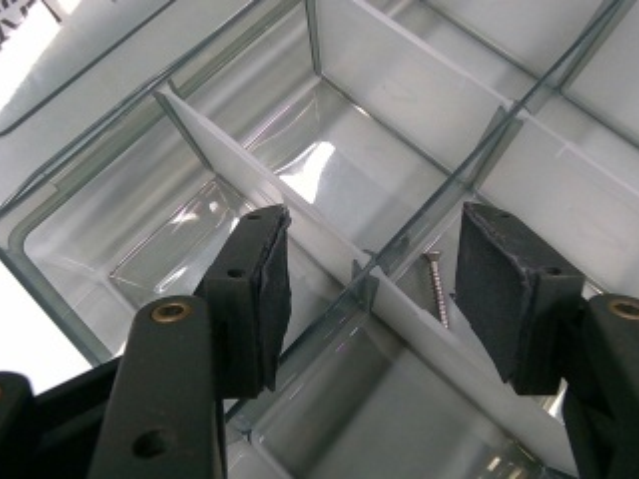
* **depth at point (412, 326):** 9.6 centimetres
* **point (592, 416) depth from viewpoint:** 6.3 centimetres
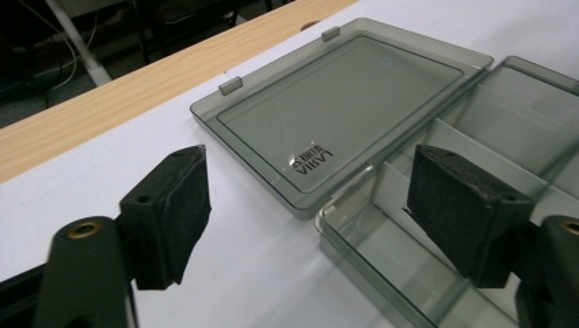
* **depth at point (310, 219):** 18.4 centimetres
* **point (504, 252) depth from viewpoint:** 7.1 centimetres
